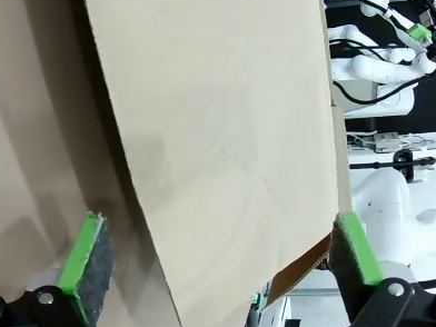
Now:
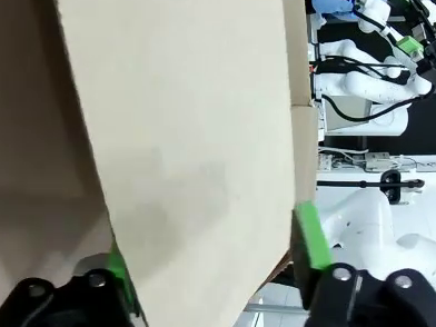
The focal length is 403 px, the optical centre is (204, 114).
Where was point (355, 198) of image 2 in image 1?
[373, 180]
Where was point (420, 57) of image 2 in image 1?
[429, 42]
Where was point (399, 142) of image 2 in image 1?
[406, 121]
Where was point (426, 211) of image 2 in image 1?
out of view
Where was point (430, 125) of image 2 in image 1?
out of view
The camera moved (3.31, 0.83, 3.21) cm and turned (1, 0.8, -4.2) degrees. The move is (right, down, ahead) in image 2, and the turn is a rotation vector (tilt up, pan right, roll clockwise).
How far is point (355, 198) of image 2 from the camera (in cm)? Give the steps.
Same point in image 1: (373, 180)
Lens distortion: too large to triangulate
Depth by eye ≈ 84.3 cm
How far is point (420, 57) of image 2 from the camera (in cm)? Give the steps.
Same point in image 1: (429, 42)
Lens distortion: too large to triangulate
Depth by eye ≈ 52.1 cm
